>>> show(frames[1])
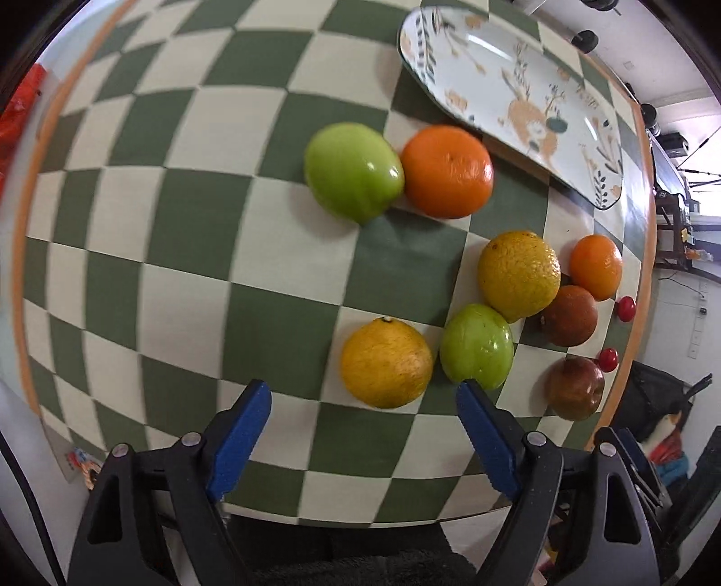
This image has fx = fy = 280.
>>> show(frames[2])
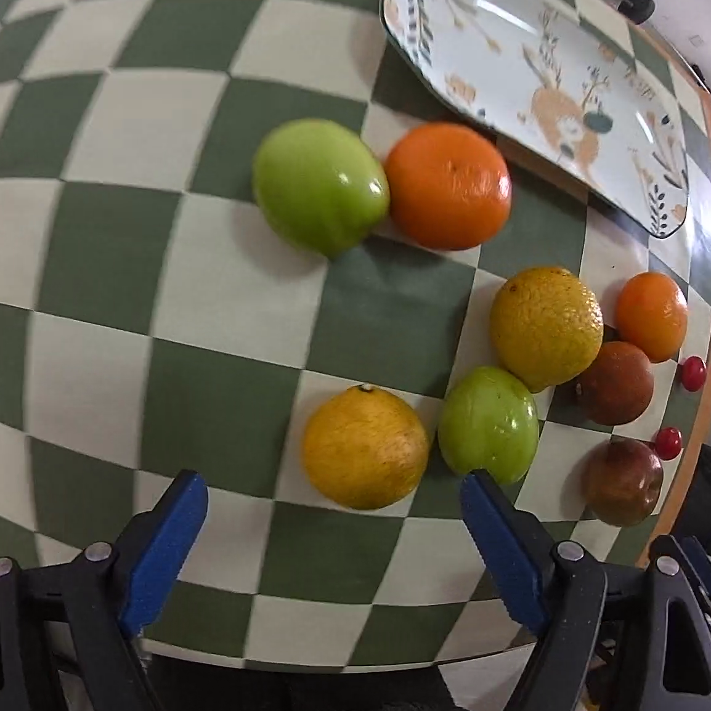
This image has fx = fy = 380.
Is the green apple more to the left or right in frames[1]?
right

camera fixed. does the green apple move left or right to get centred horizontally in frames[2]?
left

